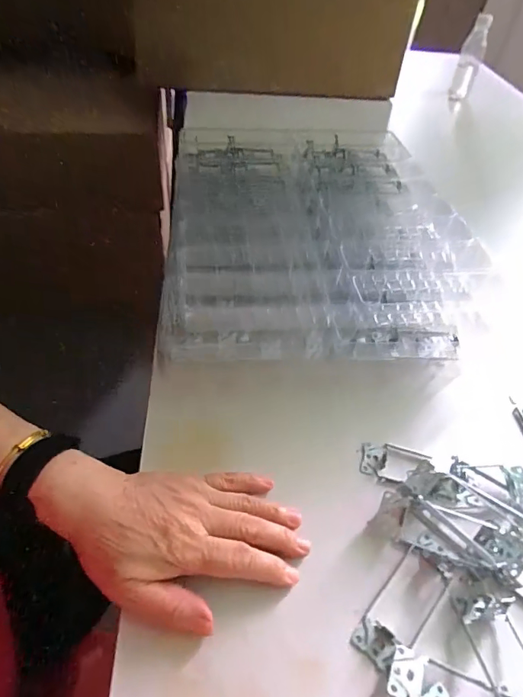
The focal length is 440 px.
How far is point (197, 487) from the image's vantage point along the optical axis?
356mm

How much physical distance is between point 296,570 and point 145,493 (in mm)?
130

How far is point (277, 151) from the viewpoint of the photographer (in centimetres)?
65.7

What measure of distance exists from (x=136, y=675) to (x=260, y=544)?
0.114 metres

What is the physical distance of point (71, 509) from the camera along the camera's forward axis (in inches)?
12.45

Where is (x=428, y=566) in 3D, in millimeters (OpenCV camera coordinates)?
(133, 173, 349)

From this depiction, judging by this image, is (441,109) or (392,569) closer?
(392,569)

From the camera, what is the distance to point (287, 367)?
44.1cm

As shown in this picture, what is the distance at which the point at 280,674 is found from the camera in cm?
29.2

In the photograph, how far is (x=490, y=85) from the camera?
1.029 metres

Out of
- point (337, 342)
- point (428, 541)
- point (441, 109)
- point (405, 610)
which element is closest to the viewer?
point (405, 610)

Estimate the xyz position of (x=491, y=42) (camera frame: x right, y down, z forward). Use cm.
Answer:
(104.3, -138.9, 200.0)

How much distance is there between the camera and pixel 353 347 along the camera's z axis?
44.1cm

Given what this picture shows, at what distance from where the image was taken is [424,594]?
337 millimetres

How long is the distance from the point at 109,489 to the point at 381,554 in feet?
0.725

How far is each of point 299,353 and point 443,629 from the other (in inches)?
9.87

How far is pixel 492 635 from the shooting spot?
0.321 metres

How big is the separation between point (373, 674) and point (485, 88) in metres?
1.200

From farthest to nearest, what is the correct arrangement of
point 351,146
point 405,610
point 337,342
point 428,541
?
point 351,146
point 337,342
point 428,541
point 405,610

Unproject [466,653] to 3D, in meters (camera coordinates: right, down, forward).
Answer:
(0.143, 0.213, 0.307)

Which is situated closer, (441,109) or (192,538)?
(192,538)

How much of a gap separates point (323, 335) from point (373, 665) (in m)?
0.266

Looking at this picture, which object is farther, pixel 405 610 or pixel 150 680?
pixel 405 610
